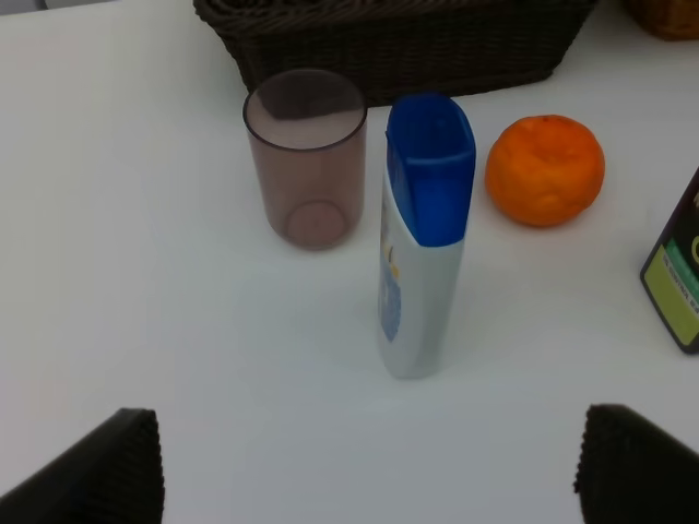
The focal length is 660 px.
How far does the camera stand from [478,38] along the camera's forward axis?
1.571 ft

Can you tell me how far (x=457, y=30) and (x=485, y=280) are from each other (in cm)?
17.9

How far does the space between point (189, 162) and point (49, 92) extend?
14.1 centimetres

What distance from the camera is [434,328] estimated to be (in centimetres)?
33.0

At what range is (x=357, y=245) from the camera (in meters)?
0.441

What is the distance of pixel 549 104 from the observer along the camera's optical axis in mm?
520

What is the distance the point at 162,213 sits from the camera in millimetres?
456

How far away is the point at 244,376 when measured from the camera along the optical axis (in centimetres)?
38.5

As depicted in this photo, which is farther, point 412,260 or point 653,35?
point 653,35

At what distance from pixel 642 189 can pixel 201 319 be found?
31.3cm

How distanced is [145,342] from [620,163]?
349 mm

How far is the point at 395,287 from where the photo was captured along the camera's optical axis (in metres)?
0.318

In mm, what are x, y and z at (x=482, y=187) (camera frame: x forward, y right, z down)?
(469, 94, -51)

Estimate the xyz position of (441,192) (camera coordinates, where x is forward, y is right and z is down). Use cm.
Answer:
(25.8, 3.6, -2.6)

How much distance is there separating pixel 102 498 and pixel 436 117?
209mm

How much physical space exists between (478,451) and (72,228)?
297 mm

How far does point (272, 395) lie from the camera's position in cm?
37.8

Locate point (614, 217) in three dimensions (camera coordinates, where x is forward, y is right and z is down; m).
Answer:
(0.453, 0.180, -0.028)

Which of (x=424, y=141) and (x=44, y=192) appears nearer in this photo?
(x=424, y=141)

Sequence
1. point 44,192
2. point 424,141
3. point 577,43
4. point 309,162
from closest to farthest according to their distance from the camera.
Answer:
point 424,141 < point 309,162 < point 44,192 < point 577,43

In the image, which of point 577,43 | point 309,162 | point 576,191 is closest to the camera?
point 309,162

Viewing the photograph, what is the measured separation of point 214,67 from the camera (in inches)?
21.50

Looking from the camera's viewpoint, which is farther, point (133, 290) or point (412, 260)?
point (133, 290)
